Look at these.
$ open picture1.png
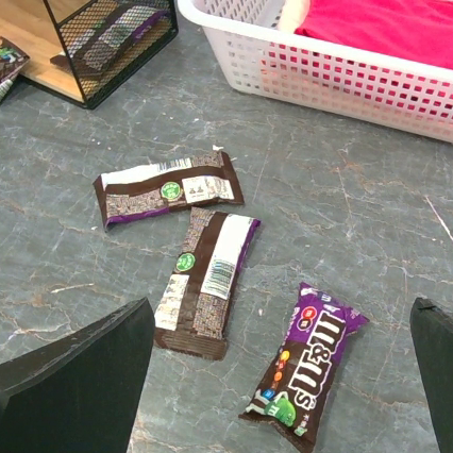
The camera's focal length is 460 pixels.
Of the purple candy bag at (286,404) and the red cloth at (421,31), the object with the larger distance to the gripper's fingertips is the red cloth.
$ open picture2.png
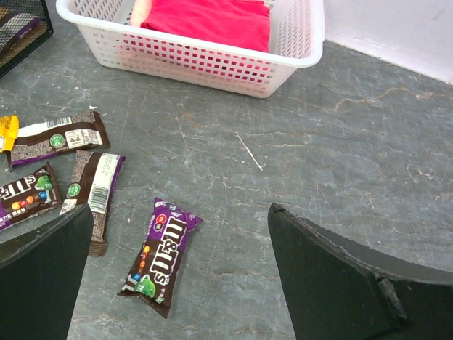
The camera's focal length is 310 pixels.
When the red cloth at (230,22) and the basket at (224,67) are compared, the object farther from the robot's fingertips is the red cloth.
